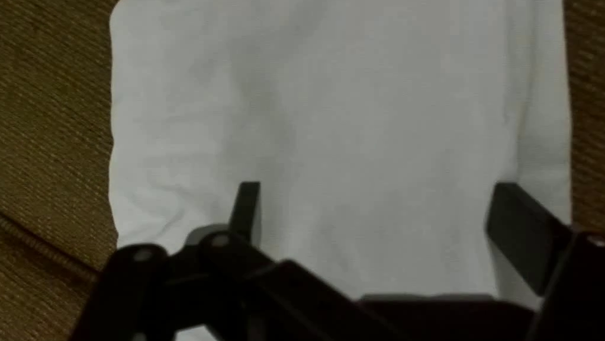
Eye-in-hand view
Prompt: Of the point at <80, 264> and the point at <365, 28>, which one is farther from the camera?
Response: the point at <80, 264>

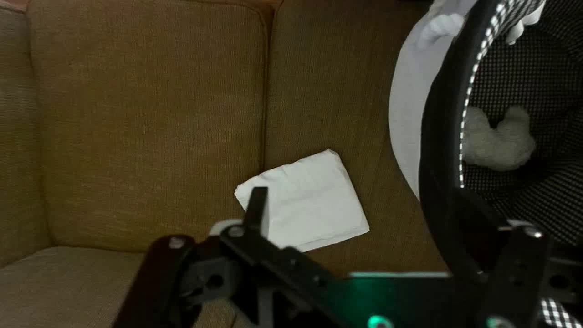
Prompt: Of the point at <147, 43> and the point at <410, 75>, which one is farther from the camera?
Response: the point at <147, 43>

